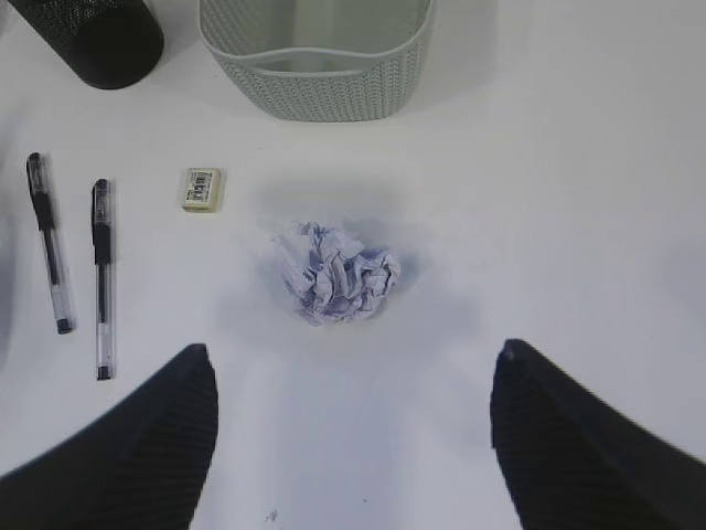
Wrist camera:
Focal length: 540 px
vertical fingertip jog to the green woven basket at <314, 66> in wrist frame:
3.5 centimeters up
remaining end effector advance to the green woven basket at <314, 66>:
24.7 centimeters
Euclidean distance to the crumpled waste paper at <333, 273> from fingertips:
20.5 centimeters
the green woven basket at <314, 66> left/right of gripper:
left
